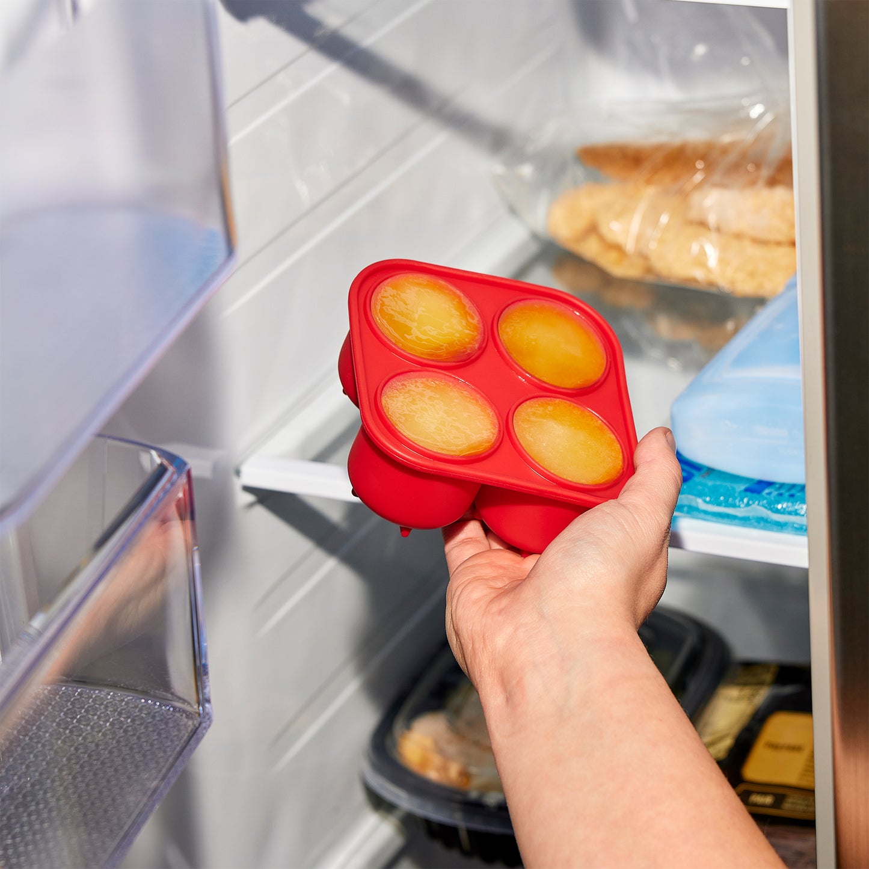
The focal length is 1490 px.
Compute the depth of the frozen orange puree cube at x=439, y=414 in camera coordinates. (Unit: mm) Answer in a sentence.
The frozen orange puree cube at x=439, y=414 sits 611 mm from the camera.
Is the bagged baked good at x=685, y=211 farther from the camera than the red silicone freezer mold? (Y/N)
Y
I need to know if point x=278, y=534 is closer than 400 mm to the camera. (Y/N)
N
